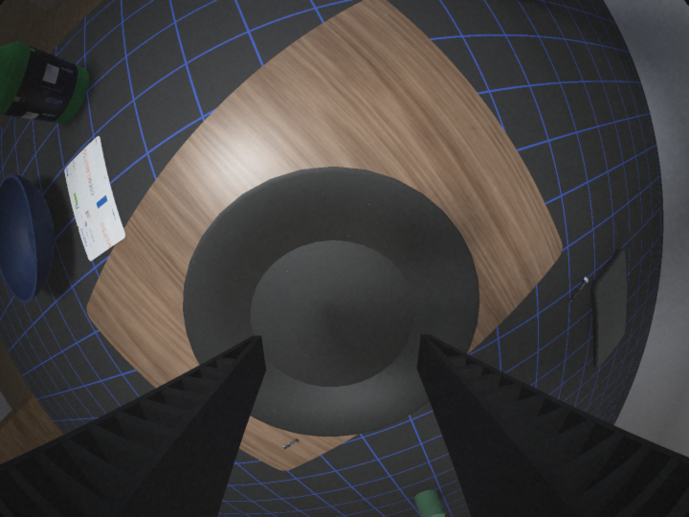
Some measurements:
Operator: depth from camera for the cylinder seen at (429, 504)
Robot: 227 mm
Operator: Find the distance between pixel (479, 47) and the camera.
Robot: 134 mm
Operator: What's the range from the camera to the phone seen at (609, 306)?
Robot: 196 mm
Operator: Would you say the bolt seen at (291, 443) is behind the card seen at (94, 200), depth-wise, from the camera's view? (yes/no)
Robot: Yes
Operator: Estimate how far pixel (504, 277) lies from the card seen at (94, 200) in the physical scene.
Robot: 322 mm
Operator: checking depth order, pixel (366, 358) or pixel (227, 138) nearer the camera?
Robot: Pixel (227, 138)
